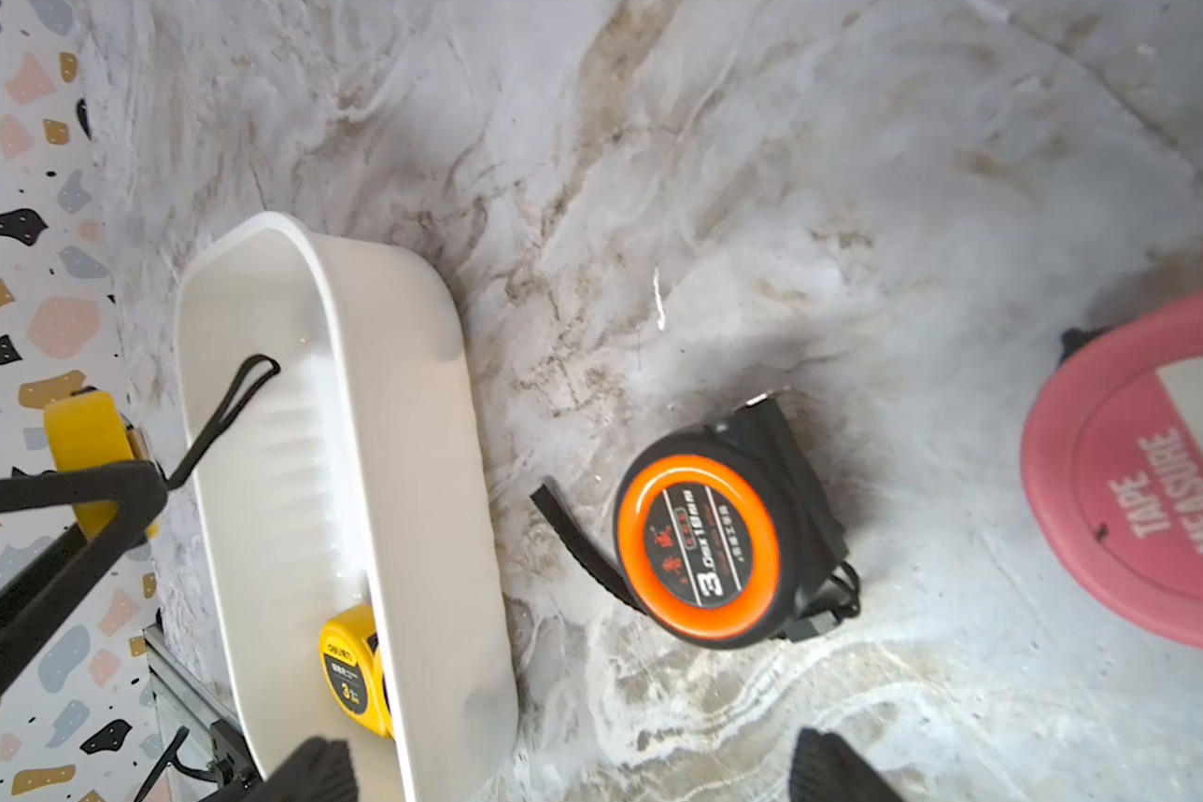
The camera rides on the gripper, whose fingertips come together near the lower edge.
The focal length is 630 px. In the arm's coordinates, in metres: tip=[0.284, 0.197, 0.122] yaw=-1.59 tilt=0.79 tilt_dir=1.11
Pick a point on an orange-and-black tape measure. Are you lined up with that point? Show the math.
Orange-and-black tape measure: at (728, 535)
Going straight down, the gripper lands at: (787, 603)
Gap right in the image: about -0.015 m
Gap up in the image: about 0.012 m
Image right, in the arm's axes = (cos(yaw), sin(yaw)) = (cos(-1.59), sin(-1.59)) = (-0.019, -1.000)
Image up, in the arm's axes = (-sin(yaw), cos(yaw)) = (1.000, -0.019)
Move = gap right * image right + gap up * image up = -0.015 * (-0.019, -1.000) + 0.012 * (1.000, -0.019) = (0.012, 0.015) m
New position = tip + move = (0.284, 0.197) + (0.012, 0.015) = (0.296, 0.212) m
Distance to move = sqrt(0.012^2 + 0.015^2) = 0.019 m
Lined up (within 0.02 m)? 0.019 < 0.02, so yes
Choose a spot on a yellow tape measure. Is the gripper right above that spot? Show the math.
Yellow tape measure: at (347, 640)
Going straight down, the gripper lands at: (787, 603)
Gap right in the image: about -0.218 m
Gap up in the image: about -0.087 m
Image right, in the arm's axes = (cos(yaw), sin(yaw)) = (cos(-1.59), sin(-1.59)) = (-0.019, -1.000)
Image up, in the arm's axes = (-sin(yaw), cos(yaw)) = (1.000, -0.019)
Move = gap right * image right + gap up * image up = -0.218 * (-0.019, -1.000) + (-0.087) * (1.000, -0.019) = (-0.083, 0.220) m
New position = tip + move = (0.284, 0.197) + (-0.083, 0.220) = (0.201, 0.417) m
Distance to move = sqrt((-0.083)^2 + 0.220^2) = 0.235 m
Lined up (within 0.02 m)? 0.235 >= 0.02, so no
